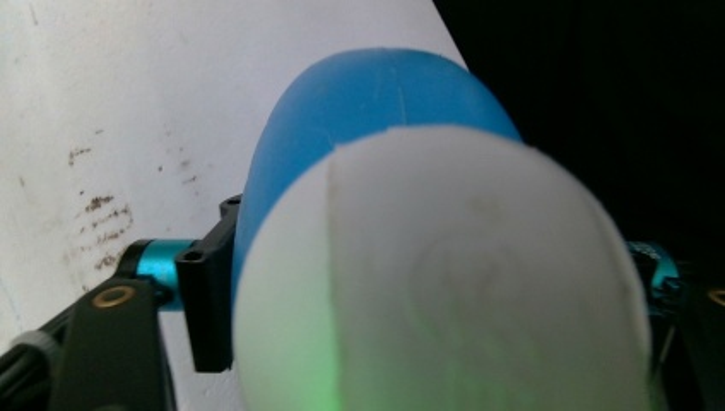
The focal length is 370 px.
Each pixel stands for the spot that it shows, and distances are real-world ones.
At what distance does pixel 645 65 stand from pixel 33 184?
39.1 cm

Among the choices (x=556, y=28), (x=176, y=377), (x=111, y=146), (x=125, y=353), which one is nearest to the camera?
(x=125, y=353)

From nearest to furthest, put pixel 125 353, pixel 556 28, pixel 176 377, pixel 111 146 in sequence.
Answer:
pixel 125 353, pixel 176 377, pixel 111 146, pixel 556 28

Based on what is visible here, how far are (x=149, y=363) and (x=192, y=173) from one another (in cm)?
17.6

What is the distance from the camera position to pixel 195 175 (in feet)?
0.717

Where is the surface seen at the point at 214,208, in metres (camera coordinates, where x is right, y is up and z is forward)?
(-0.085, -0.002, 0.215)

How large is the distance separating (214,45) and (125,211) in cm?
11.5

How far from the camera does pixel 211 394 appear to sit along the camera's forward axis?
0.652 ft

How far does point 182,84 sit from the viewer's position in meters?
0.228

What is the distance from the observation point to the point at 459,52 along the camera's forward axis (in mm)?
237

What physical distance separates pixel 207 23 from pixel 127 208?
0.126 meters

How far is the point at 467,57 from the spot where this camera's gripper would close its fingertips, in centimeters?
17.2

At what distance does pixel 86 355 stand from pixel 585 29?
0.311m

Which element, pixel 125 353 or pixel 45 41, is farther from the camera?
pixel 45 41

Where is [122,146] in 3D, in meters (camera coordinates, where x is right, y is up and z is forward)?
(-0.143, 0.035, 0.220)

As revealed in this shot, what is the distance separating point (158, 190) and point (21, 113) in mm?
98

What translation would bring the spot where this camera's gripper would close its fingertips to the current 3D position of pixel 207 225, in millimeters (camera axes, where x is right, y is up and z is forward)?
(-99, -5, 101)

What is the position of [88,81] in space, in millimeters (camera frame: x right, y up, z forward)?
(-169, 76, 227)

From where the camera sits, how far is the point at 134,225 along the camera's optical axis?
0.699ft

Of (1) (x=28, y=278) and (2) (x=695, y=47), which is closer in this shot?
(1) (x=28, y=278)

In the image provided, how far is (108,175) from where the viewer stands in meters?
0.217

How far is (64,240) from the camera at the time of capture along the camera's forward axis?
0.211 meters

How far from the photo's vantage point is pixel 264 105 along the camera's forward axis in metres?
0.227

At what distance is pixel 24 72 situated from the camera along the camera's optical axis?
227 mm

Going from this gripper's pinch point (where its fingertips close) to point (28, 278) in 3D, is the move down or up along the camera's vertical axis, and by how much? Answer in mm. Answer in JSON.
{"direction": "down", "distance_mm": 35}

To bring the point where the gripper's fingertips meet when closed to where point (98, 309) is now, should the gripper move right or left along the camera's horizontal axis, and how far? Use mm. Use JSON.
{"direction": "left", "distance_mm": 63}

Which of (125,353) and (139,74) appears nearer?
(125,353)
